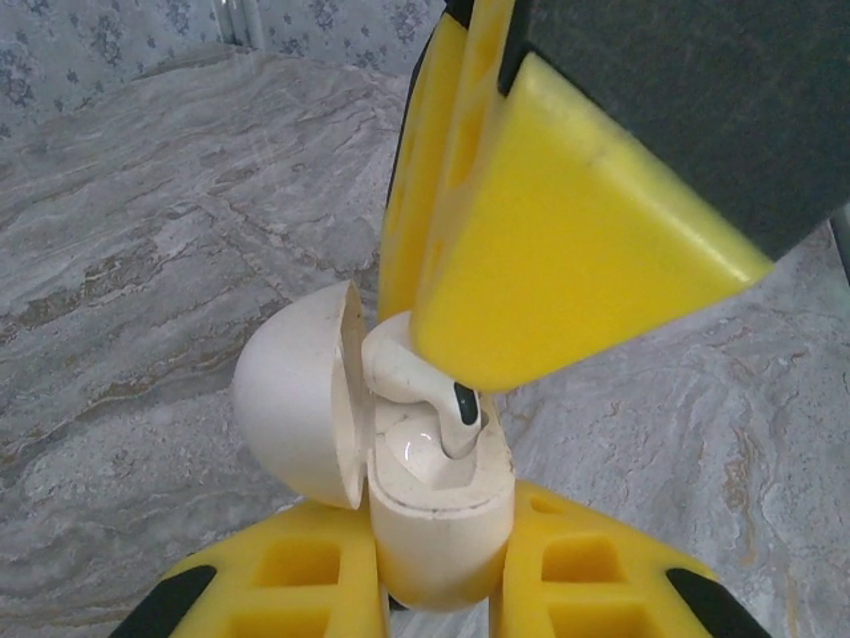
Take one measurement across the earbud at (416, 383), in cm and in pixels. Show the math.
Physical size ≈ 2.2 cm
Opposite edges: (372, 330), (472, 450)
Apparent size = √((472 − 372)² + (450 − 330)²) = 156 px
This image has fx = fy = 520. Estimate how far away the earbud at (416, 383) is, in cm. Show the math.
Distance = focal length × physical size / apparent size = 520 × 2.2 / 156 = 7.3 cm
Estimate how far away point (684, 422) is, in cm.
28.3
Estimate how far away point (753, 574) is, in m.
0.227
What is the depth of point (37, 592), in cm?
21.2
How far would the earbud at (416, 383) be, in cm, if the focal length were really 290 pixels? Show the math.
Distance = focal length × physical size / apparent size = 290 × 2.2 / 156 = 4.1 cm
